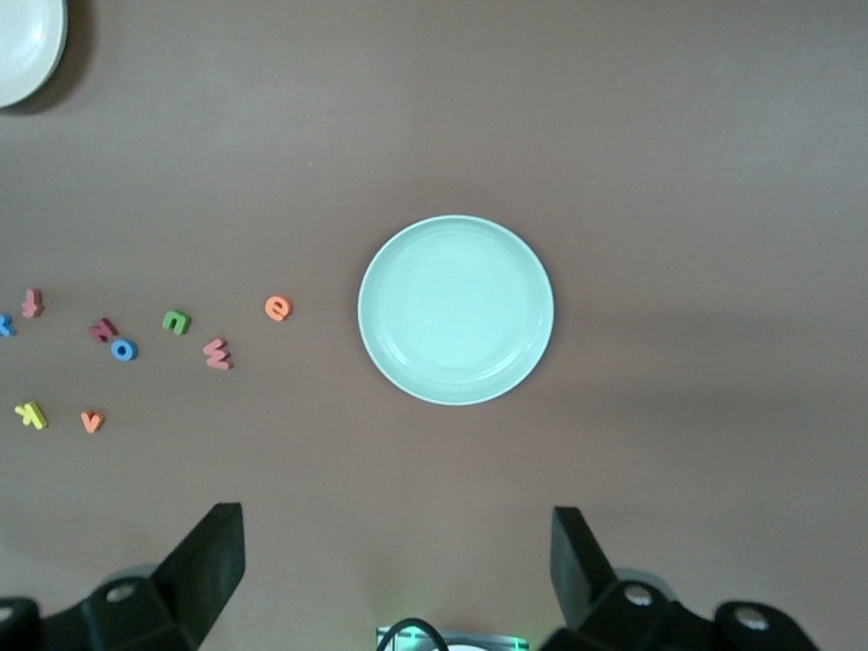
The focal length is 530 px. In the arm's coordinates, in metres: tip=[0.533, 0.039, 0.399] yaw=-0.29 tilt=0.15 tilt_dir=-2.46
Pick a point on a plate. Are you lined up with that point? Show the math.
Plate: at (456, 301)
Where the gripper would land: (455, 294)
Gap right in the picture ~ 0.001 m
Gap up in the picture ~ -0.008 m
Picture right, in the arm's axes = (cos(yaw), sin(yaw)) = (cos(-0.29), sin(-0.29)) = (0.958, -0.286)
Picture up, in the arm's axes = (-sin(yaw), cos(yaw)) = (0.286, 0.958)
Move = gap right * picture right + gap up * picture up = 0.001 * (0.958, -0.286) + (-0.008) * (0.286, 0.958) = (-0.001, -0.008) m
Goal = tip + move = (0.533, 0.039) + (-0.001, -0.008) = (0.532, 0.031) m
Distance to move = sqrt((-0.001)**2 + (-0.008)**2) = 0.008 m
Lined up (within 0.02 m)? 0.008 < 0.02, so yes
